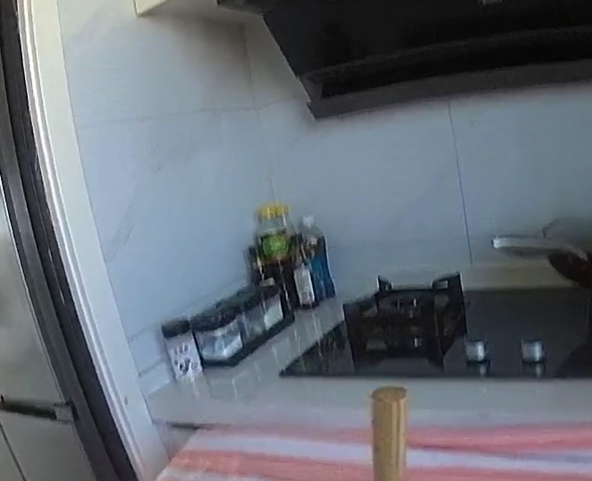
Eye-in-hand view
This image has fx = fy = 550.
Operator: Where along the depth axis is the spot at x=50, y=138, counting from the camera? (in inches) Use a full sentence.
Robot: The z-distance from the camera to the spot at x=50, y=138 is 33.9 in.
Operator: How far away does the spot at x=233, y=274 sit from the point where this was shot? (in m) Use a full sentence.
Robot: Along the camera's viewing axis, the spot at x=233, y=274 is 1.261 m out.
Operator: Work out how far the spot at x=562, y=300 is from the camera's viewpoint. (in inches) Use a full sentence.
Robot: Looking through the camera, the spot at x=562, y=300 is about 38.4 in away.
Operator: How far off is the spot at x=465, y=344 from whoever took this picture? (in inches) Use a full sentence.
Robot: The depth of the spot at x=465, y=344 is 31.6 in.
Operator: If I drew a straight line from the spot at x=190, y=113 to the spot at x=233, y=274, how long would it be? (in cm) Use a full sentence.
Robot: The spot at x=233, y=274 lies at a distance from the spot at x=190, y=113 of about 37.9 cm.
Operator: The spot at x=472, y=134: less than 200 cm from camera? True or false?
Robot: True.
